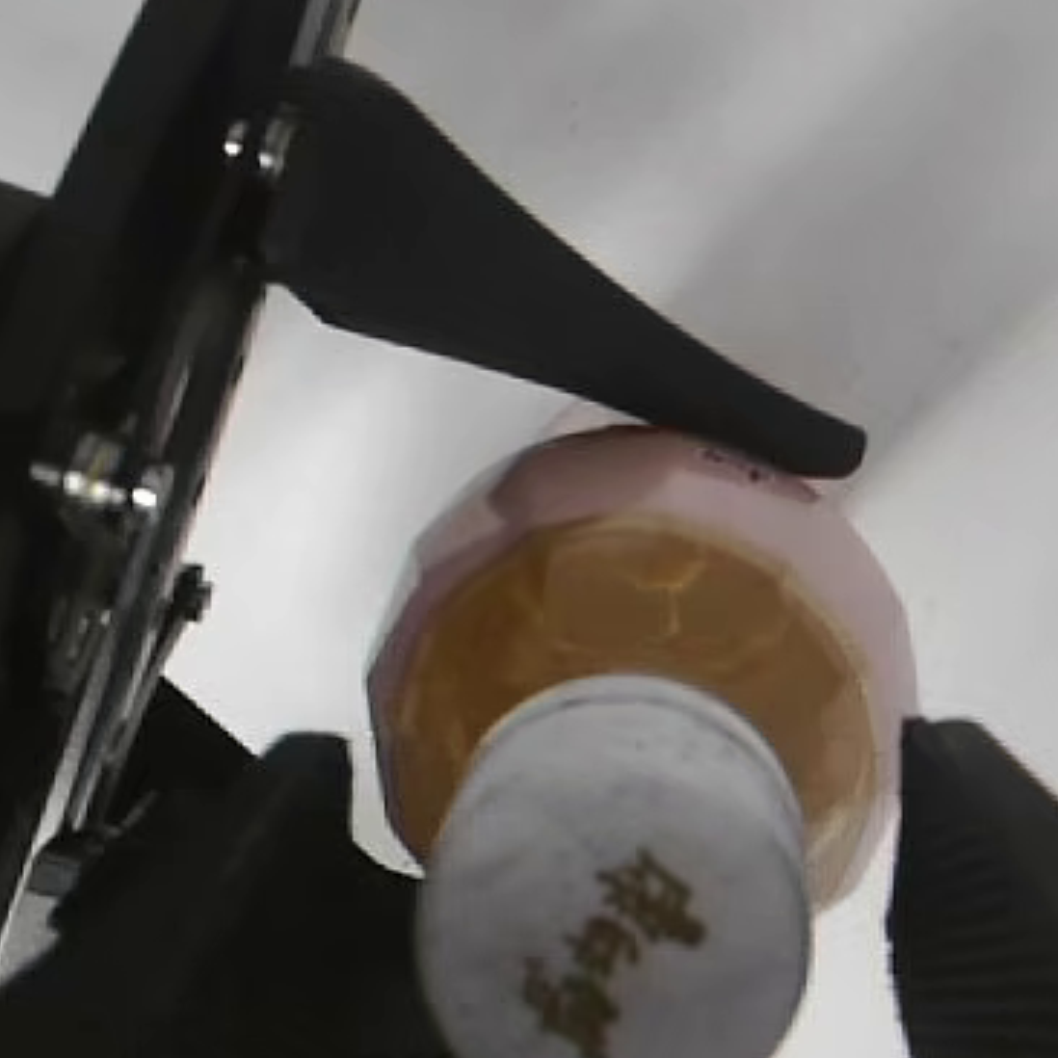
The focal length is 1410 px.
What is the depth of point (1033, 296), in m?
0.310
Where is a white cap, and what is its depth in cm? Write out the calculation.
Pixel: (614, 906)
Endpoints: (420, 901), (807, 901)
Apparent size = 807 - 420 = 387 px
True size ≈ 2.8 cm
Distance from the camera = focal length × true size / apparent size = 1410 × 2.8 / 387 = 10.2 cm
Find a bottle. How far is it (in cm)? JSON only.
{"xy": [640, 686], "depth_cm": 11.5}
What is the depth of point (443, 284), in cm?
15.1
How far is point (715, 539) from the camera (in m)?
0.146
